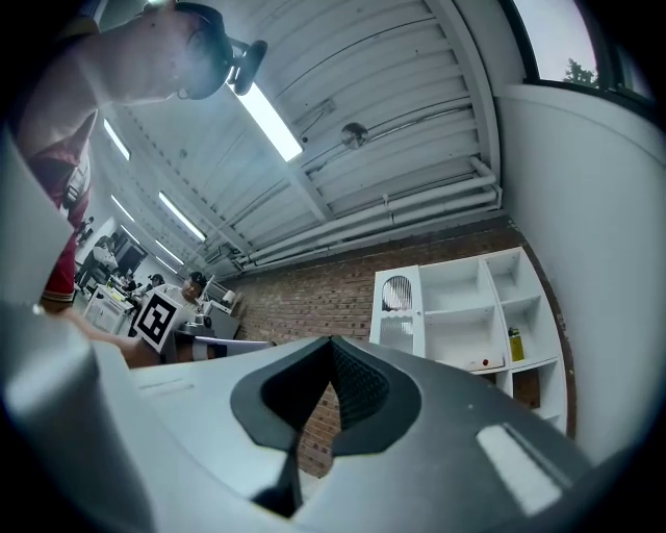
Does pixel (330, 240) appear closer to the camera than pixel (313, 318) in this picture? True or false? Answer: false
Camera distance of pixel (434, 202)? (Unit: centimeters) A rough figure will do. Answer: 131 cm
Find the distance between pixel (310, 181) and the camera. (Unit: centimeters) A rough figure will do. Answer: 169 cm
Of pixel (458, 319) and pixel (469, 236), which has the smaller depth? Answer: pixel (458, 319)
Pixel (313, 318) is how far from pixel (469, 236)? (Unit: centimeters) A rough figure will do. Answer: 172 cm
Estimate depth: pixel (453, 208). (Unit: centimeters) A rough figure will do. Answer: 115 cm
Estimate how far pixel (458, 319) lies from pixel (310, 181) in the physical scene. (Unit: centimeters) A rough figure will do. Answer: 187 cm
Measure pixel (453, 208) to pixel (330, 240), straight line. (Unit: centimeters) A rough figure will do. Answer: 131 cm
